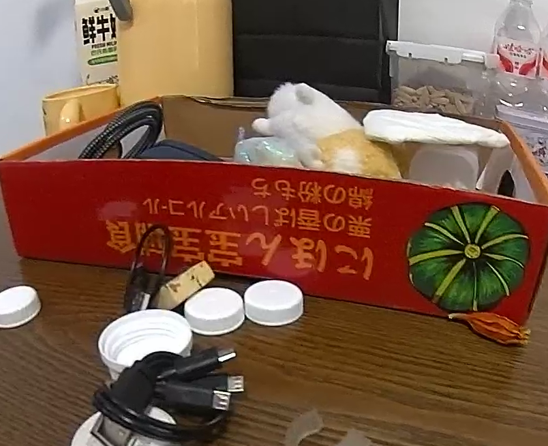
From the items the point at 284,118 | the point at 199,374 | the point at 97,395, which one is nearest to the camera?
the point at 97,395

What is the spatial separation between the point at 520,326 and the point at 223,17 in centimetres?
49.0

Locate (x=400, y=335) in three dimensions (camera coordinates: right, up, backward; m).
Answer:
(0.061, -0.053, -0.237)

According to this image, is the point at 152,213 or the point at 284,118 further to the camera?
the point at 284,118

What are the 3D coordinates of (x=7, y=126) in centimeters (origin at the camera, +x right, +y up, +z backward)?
(-59.9, 25.0, -103.9)

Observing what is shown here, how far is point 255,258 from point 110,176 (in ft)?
0.306

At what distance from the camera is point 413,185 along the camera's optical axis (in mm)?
226

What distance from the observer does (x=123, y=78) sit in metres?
0.580

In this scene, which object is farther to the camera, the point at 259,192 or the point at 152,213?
the point at 152,213

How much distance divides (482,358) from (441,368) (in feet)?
0.080

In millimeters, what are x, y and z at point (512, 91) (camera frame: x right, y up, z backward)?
(299, 184, -593)

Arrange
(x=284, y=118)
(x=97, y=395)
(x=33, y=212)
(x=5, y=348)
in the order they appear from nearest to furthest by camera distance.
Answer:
(x=97, y=395) < (x=5, y=348) < (x=33, y=212) < (x=284, y=118)

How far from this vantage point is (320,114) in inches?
13.84

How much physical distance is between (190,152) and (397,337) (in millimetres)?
207

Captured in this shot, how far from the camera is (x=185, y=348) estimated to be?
0.667 ft

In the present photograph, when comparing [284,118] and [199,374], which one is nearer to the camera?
[199,374]

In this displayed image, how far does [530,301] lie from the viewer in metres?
0.229

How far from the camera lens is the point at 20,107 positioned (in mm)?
1003

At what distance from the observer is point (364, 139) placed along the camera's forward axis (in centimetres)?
30.5

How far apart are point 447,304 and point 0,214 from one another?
381 mm

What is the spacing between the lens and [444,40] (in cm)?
65.7

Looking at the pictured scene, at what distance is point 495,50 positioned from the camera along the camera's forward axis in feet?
1.977

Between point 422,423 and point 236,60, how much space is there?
585 mm
